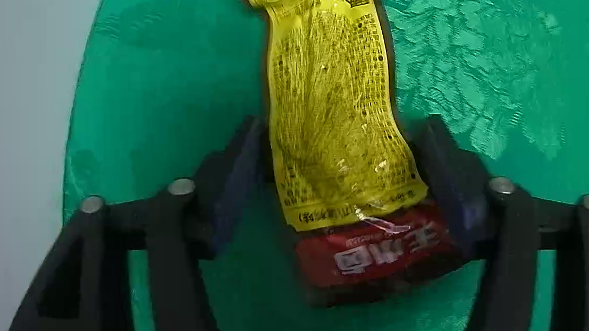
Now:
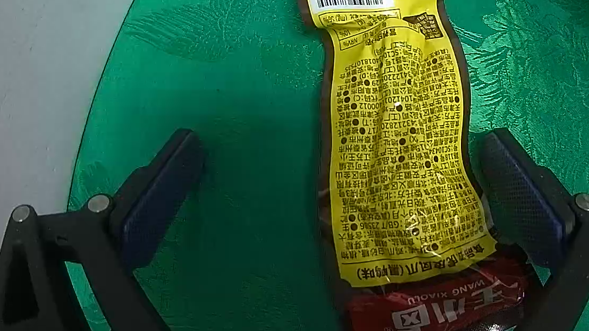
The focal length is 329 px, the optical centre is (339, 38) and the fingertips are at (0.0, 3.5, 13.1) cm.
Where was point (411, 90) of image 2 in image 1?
[337, 53]
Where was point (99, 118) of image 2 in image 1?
[81, 112]
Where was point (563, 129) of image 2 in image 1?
[495, 81]
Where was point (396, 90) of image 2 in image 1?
[322, 53]
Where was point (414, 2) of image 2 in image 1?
out of view
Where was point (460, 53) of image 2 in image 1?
[383, 17]
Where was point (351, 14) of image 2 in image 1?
out of view
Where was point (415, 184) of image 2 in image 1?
[343, 135]
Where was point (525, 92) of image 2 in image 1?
[453, 48]
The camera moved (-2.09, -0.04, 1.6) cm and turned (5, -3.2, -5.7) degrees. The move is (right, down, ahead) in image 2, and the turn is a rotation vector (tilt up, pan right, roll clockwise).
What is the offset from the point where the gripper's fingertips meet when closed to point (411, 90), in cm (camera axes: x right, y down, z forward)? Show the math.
Match in image 1: (337, 53)
Lens distortion: small
Without the rotation = (337, 53) rotated by (-5, 3.2, 5.7) degrees = (352, 83)
Shift in x = 352 − 411 = -59 px
Pixels from centre = 352 − 339 = 13 px
Depth = (focal length × move right − pixels from centre × move ahead) / shift = (329 × (-2.09) − 13 × 1.6) / (-59) = (-687.61 − 20.8) / (-59) = -708.41 / (-59) = 12.0 cm
Right of the camera = (x − centre x) × depth / focal length = (411 − 339) × 12.0 / 329 = 2.6 cm
Down from the camera = (y − centre y) × depth / focal length = (90 − 38) × 12.0 / 329 = 1.9 cm
Offset = (right, down, depth) − fingertips = (2.6, 1.9, 12.0) − (0.0, 3.5, 13.1) = (2.6, -1.6, -1.1) cm
Between the fingers? maybe
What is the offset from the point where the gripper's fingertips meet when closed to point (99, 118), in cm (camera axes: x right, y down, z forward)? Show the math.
Match in image 1: (81, 112)
Lens distortion: too large to triangulate
Depth ≈ 11.7 cm
Right of the camera ≈ -10.9 cm
Down from the camera ≈ 3.7 cm
Offset = (right, down, depth) − fingertips = (-10.9, 3.7, 11.7) − (0.0, 3.5, 13.1) = (-10.9, 0.2, -1.4) cm
Between the fingers? no
